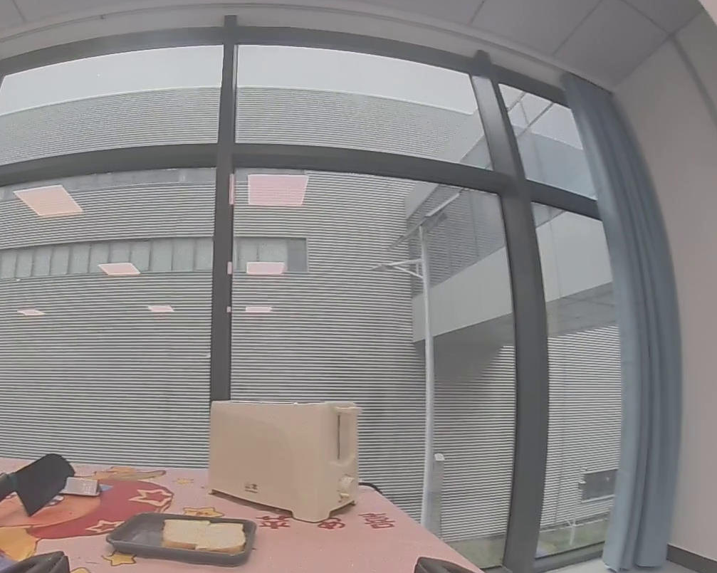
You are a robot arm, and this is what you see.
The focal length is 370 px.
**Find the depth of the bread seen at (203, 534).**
0.32 m

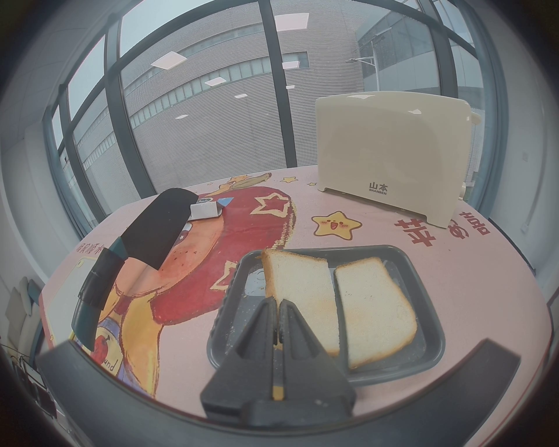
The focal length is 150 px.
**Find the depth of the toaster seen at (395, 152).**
0.15 m

